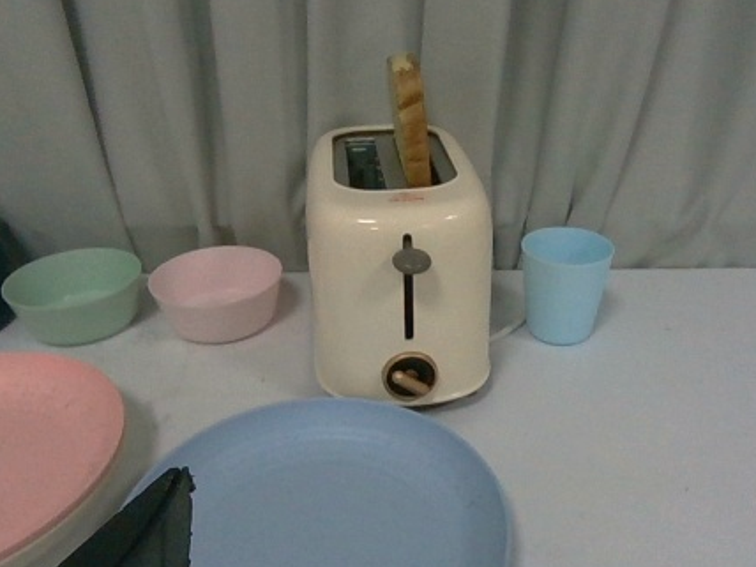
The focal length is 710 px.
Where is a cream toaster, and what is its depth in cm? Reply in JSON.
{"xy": [401, 257], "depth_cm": 45.4}
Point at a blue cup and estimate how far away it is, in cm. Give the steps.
Location: (562, 283)
Edges: (566, 226), (573, 343)
Size in the image = sqrt((573 - 566)^2 + (343 - 226)^2) = 117 px
Real size: about 10.5 cm
Depth = focal length * real size / size in the image = 710 * 10.5 / 117 = 63.7 cm
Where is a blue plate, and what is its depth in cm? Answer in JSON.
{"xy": [350, 521], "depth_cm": 43.6}
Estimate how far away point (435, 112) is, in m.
0.615
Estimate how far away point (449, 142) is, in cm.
58.6
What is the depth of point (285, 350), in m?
0.616
